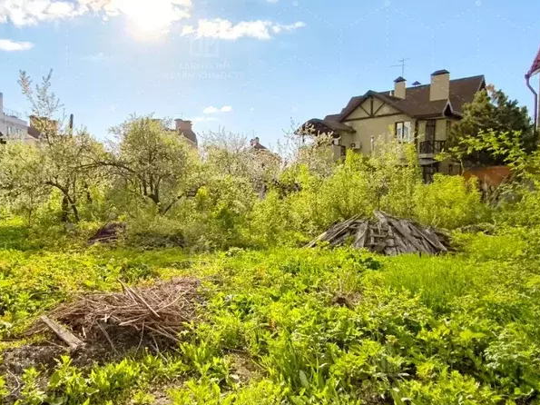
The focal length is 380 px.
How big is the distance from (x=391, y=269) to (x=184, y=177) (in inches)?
263

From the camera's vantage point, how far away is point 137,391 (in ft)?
9.23

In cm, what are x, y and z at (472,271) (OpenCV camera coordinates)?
(241, 87, 521)

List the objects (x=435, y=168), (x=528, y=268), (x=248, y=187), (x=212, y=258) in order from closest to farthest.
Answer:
1. (x=528, y=268)
2. (x=212, y=258)
3. (x=248, y=187)
4. (x=435, y=168)

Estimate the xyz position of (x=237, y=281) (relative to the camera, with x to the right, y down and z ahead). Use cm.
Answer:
(-51, 115, 545)

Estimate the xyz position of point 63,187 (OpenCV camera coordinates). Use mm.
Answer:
(-6195, -448, 10533)

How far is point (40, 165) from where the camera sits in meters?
9.86

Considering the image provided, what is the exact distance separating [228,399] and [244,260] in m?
4.31

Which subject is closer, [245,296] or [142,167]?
[245,296]

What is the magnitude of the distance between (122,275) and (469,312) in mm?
4689

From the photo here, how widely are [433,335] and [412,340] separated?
0.17m

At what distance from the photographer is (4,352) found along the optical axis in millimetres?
3073

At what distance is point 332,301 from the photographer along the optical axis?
4677mm

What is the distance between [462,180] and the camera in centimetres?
1195

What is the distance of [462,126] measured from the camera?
2180 cm

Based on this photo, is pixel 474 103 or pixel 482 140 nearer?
pixel 482 140

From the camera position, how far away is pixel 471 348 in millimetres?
3534

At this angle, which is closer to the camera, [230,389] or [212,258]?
[230,389]

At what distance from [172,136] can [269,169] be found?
6486 millimetres

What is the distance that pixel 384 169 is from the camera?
1182 centimetres

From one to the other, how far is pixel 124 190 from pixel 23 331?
7.76 metres

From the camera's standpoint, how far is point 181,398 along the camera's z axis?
2484 millimetres

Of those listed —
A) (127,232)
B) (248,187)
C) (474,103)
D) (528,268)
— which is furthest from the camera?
(474,103)
